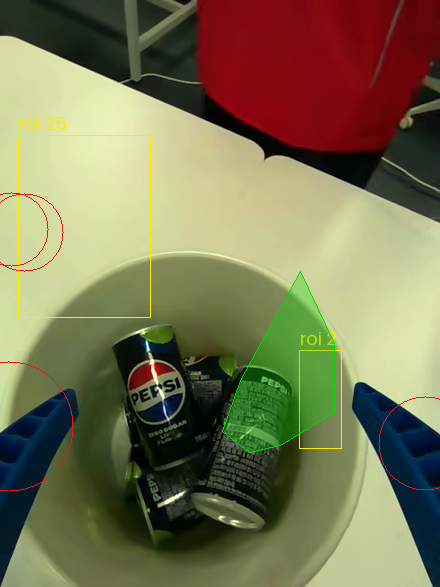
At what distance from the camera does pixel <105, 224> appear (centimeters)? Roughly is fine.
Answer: About 54 centimeters
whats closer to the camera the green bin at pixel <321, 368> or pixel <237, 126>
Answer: The green bin at pixel <321, 368>
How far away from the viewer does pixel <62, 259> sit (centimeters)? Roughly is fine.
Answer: About 50 centimeters
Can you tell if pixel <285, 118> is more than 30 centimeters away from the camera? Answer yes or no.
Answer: Yes
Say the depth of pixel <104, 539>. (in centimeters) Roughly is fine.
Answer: About 24 centimeters
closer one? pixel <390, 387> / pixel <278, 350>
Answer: Pixel <278, 350>
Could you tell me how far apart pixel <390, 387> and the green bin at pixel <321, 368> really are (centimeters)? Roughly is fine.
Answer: About 27 centimeters
